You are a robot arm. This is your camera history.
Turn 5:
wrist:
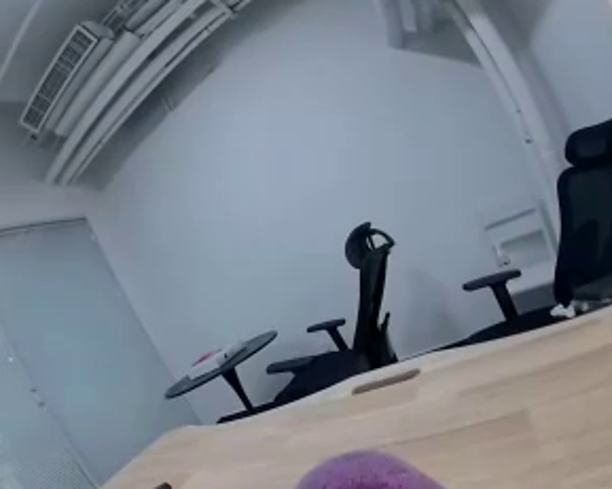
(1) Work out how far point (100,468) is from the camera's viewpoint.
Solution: 1.58 metres
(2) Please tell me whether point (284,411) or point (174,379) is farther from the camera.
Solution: point (174,379)
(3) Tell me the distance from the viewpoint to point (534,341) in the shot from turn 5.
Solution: 0.35 metres
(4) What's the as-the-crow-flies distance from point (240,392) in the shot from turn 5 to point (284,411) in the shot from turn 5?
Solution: 1.42 metres
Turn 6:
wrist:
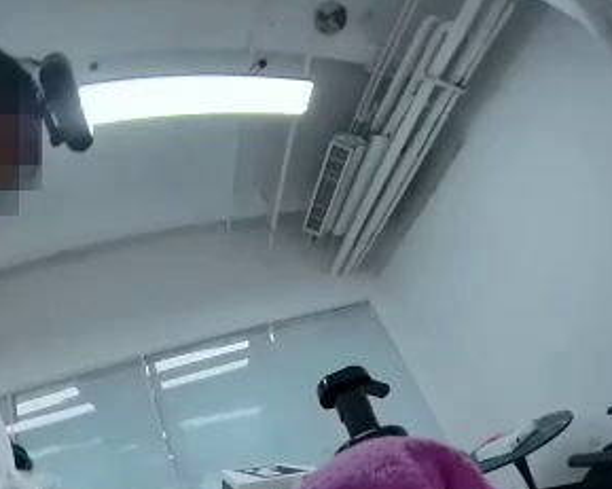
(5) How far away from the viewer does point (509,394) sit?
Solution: 1.89 metres
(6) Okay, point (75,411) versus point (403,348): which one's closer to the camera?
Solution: point (75,411)
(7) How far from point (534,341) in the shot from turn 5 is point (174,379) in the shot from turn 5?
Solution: 2.81 metres
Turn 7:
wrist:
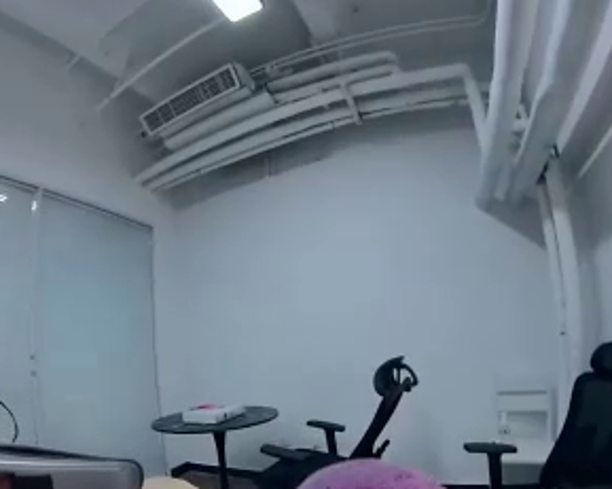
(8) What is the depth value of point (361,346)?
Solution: 2.04 metres
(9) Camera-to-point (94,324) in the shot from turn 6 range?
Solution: 2.26 metres
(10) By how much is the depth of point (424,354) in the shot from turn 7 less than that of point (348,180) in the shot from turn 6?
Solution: 0.66 metres
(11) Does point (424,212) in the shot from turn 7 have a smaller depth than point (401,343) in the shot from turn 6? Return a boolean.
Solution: true
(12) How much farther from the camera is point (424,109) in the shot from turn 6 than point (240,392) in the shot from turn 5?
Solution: 0.44 metres
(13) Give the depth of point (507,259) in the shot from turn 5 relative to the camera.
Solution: 1.54 metres
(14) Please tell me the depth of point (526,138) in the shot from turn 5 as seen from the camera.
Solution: 1.42 metres
